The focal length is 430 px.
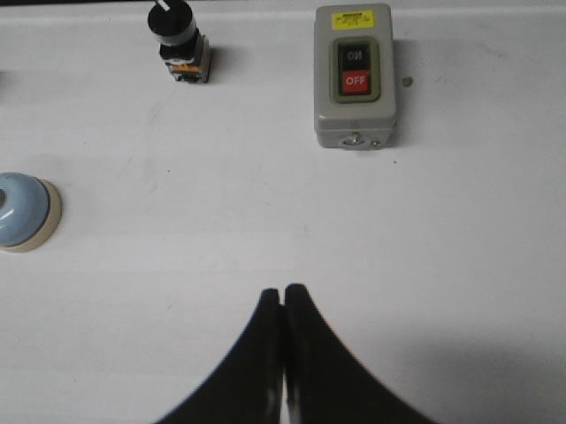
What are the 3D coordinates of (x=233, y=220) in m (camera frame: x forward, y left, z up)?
(0.338, 0.037, -0.015)

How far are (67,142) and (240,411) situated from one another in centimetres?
36.6

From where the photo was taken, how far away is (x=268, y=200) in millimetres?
341

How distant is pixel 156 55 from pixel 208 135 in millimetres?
97

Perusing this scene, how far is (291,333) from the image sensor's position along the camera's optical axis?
0.290ft

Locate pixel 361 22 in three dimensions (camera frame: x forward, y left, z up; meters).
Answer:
(0.322, -0.060, 0.132)

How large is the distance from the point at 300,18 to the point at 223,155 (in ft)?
0.481

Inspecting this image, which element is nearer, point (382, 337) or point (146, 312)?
point (382, 337)

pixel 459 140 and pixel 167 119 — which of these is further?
pixel 167 119

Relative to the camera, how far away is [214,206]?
0.344 metres

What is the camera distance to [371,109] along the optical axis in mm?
300

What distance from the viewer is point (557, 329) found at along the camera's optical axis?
291mm

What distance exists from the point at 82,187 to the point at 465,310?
0.307 meters

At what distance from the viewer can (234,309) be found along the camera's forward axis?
1.040 ft

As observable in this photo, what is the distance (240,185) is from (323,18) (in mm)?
141

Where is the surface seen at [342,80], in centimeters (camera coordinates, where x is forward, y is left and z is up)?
(30.8, -4.4, 8.5)

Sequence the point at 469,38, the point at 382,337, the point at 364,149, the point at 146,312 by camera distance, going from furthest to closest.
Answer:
the point at 469,38, the point at 364,149, the point at 146,312, the point at 382,337

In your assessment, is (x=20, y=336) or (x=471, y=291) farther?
(x=20, y=336)

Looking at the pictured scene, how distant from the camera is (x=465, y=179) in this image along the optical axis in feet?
1.081

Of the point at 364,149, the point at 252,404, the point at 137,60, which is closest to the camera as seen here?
the point at 252,404

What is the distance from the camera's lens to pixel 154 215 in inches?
13.60

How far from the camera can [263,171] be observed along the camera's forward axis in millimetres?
349
